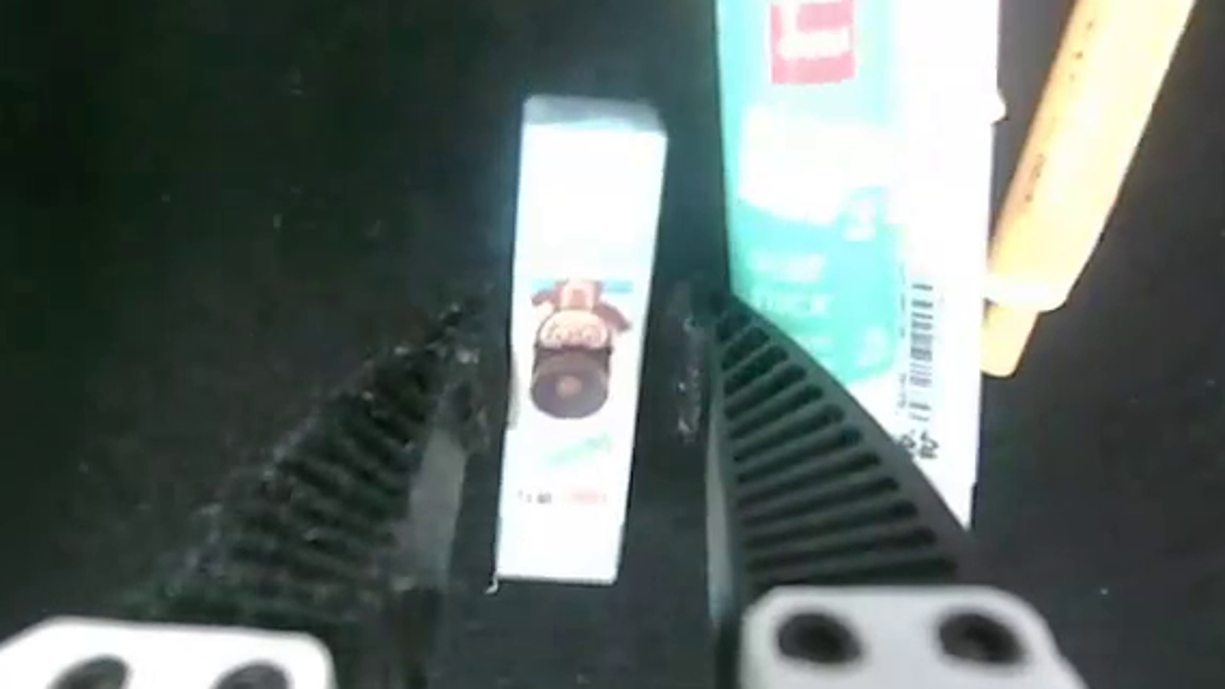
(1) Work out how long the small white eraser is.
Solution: 0.065 meters
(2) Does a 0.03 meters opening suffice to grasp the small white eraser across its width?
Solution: Yep
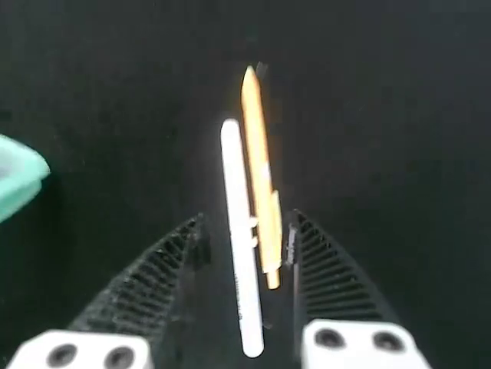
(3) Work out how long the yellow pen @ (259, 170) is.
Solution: 0.147 meters
